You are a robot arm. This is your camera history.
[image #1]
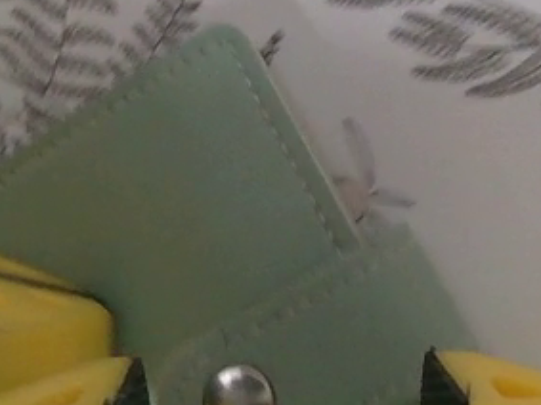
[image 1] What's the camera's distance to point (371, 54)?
Approximately 123 millimeters.
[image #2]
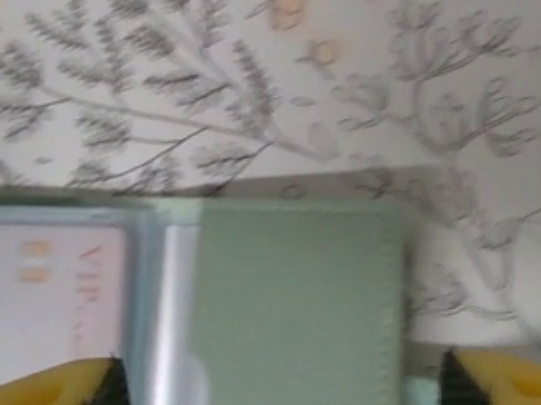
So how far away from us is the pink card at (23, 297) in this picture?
Approximately 224 millimeters.
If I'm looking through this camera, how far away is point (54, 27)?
Approximately 241 millimeters.
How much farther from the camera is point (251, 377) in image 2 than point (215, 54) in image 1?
94 millimeters.
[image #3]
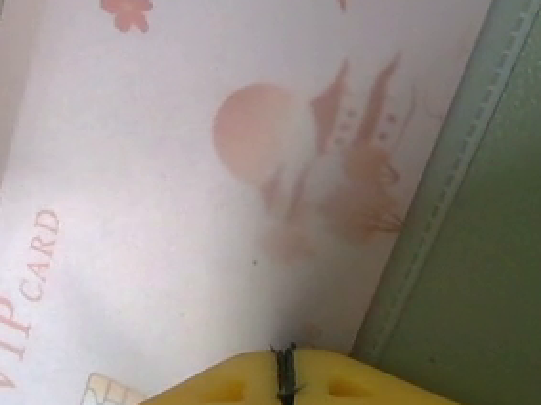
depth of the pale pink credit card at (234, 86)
Approximately 90 millimeters.
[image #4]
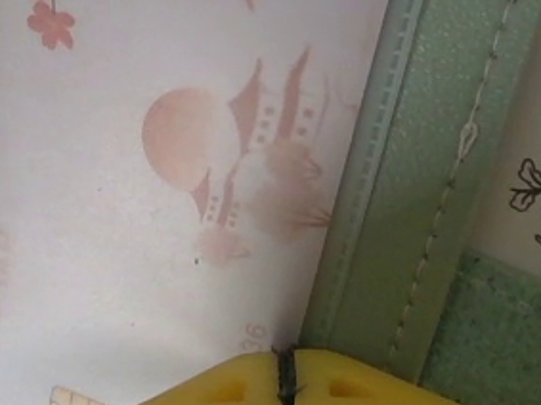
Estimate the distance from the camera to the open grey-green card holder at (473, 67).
Approximately 81 millimeters.
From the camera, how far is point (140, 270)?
Approximately 101 millimeters.
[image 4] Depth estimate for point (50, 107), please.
Approximately 98 millimeters.
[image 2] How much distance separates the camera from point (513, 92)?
Approximately 200 millimeters.
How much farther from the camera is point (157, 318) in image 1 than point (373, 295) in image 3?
29 millimeters.
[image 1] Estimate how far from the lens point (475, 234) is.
Approximately 121 millimeters.
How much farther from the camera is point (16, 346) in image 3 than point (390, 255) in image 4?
23 millimeters.
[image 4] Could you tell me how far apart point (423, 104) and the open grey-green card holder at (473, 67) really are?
Approximately 7 millimeters.
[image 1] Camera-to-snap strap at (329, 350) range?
Approximately 109 millimeters.
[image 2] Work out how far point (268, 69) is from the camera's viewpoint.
Approximately 219 millimeters.
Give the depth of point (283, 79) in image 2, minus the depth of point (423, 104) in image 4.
134 millimeters.
